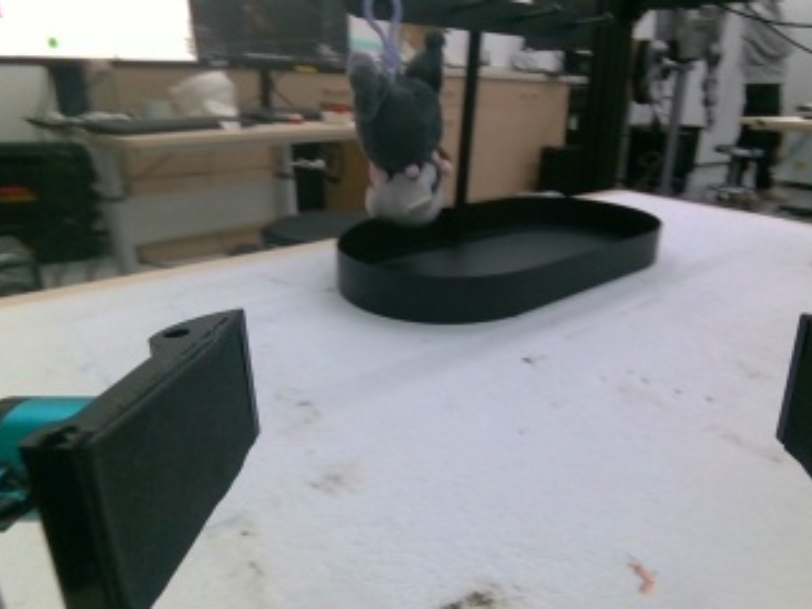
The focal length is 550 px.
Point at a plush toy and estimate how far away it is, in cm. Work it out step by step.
Position in the image: (397, 97)
Endpoints: (359, 132), (443, 127)
Size in pixels = √((443 − 359)² + (132 − 127)²) = 84 px
Physical size ≈ 5.8 cm
Depth = focal length × physical size ÷ size in pixels = 550 × 5.8 ÷ 84 = 38.0 cm
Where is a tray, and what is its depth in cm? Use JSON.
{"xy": [511, 252], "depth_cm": 47.0}
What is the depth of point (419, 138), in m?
0.378
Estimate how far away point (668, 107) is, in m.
3.289
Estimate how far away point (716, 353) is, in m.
0.303
